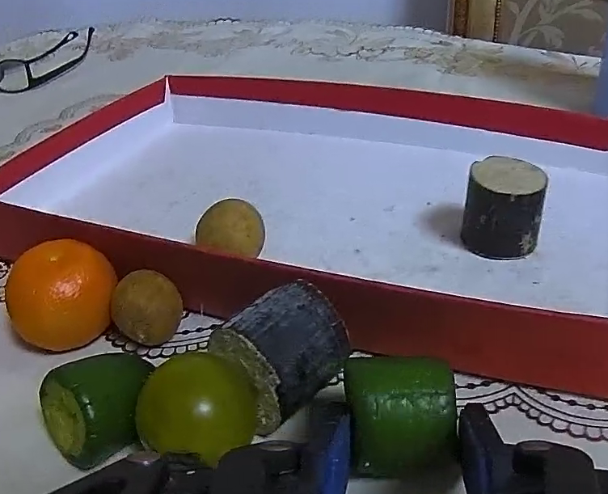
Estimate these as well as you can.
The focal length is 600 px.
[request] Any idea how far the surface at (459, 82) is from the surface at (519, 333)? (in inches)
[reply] Around 13.7 inches.
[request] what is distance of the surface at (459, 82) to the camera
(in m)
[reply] Around 0.474 metres.
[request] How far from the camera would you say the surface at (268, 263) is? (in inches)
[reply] Around 7.6 inches.
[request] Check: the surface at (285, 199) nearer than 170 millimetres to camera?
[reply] No.
